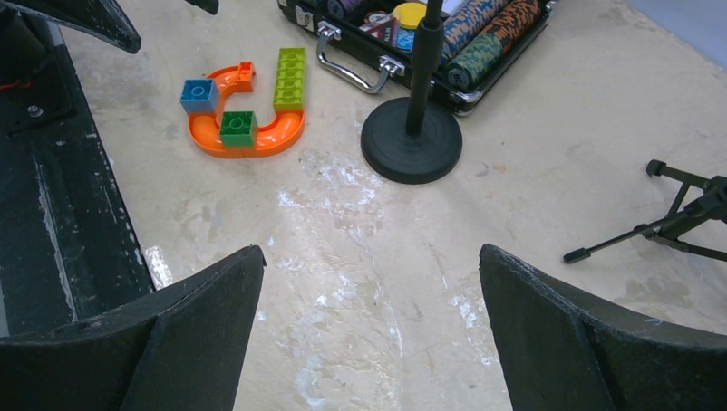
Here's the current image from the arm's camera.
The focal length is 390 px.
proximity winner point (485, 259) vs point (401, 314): Point (485, 259).
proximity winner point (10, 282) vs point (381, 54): Point (10, 282).
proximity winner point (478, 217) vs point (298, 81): Point (478, 217).
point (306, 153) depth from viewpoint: 427 mm.
